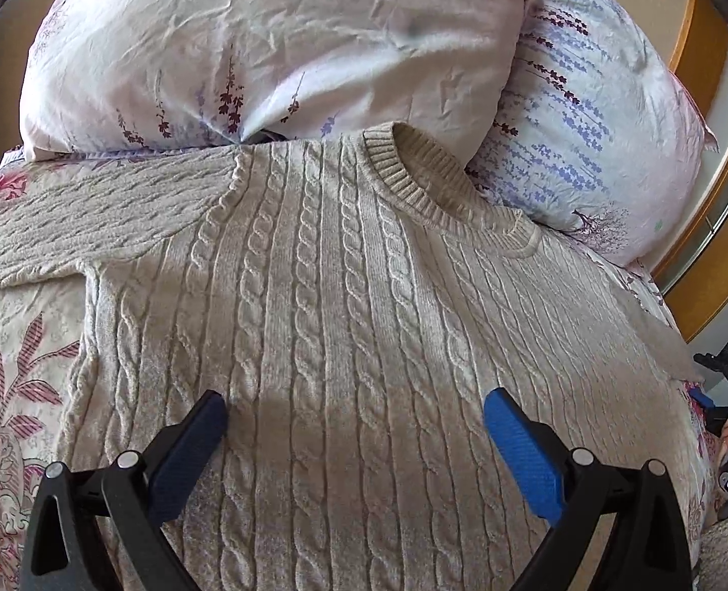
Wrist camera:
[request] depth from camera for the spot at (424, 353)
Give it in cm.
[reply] The depth is 15.7 centimeters.
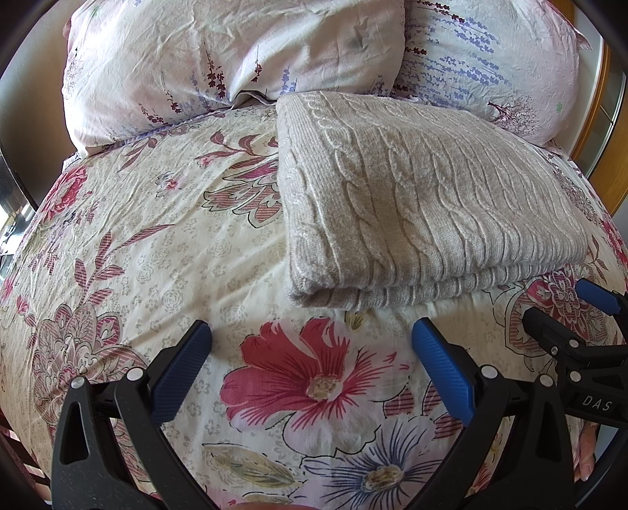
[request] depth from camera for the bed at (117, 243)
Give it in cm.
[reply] The depth is 14.1 centimeters.
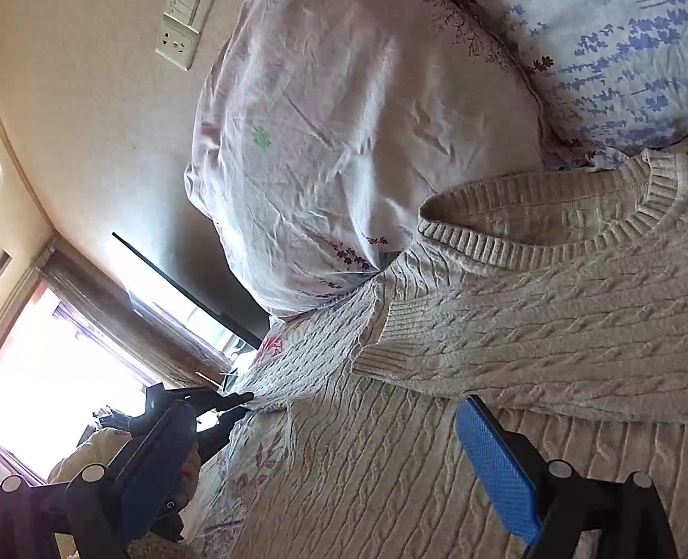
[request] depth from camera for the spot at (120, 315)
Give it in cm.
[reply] The depth is 269.9 centimeters.
